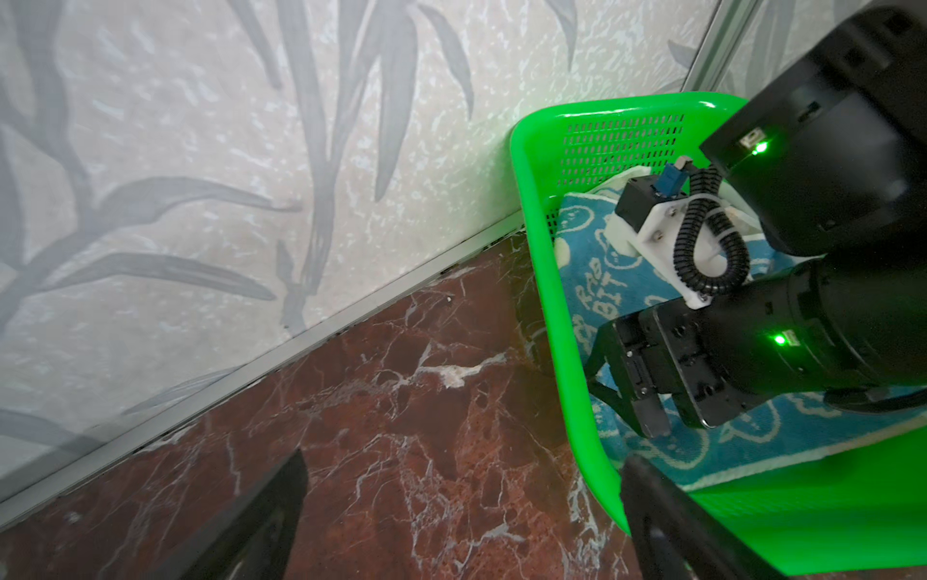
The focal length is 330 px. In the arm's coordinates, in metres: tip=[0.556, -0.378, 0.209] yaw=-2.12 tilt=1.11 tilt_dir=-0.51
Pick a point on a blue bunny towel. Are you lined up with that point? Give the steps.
Blue bunny towel: at (592, 281)
Where the gripper would land, going straight down: (479, 521)
Offset right in the image ≈ 0.125 m
Offset up in the image ≈ 0.191 m
Image right, in the arm's axes = (cos(yaw), sin(yaw)) = (cos(-2.12), sin(-2.12)) = (-0.522, -0.853)
Image up, in the arm's axes = (-sin(yaw), cos(yaw)) = (0.853, -0.522)
Move = offset right × image right + offset up × image up = 0.125 × (-0.522, -0.853) + 0.191 × (0.853, -0.522) = (0.098, -0.206) m
Target = tip + move = (0.556, -0.378) + (0.098, -0.206) = (0.654, -0.584) m
Length of the move = √(0.098² + (-0.206)²) = 0.228 m
Lined up (within 0.02 m)? 0.228 ≥ 0.02, so no
